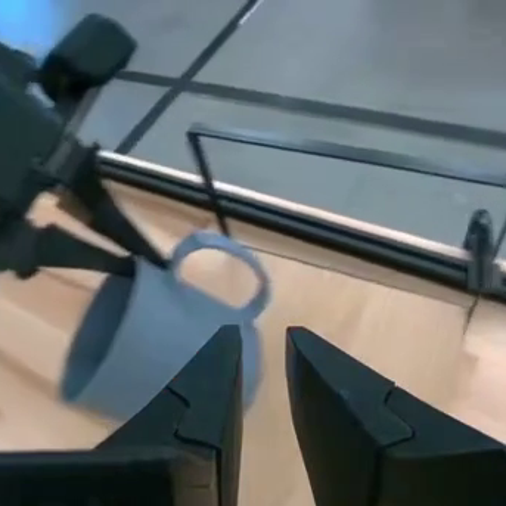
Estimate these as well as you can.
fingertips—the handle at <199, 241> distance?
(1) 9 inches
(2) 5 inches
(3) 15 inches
2
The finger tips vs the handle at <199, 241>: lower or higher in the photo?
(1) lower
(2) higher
1
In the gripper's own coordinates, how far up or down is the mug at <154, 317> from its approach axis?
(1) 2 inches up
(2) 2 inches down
2
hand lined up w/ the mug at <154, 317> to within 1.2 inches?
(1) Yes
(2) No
2
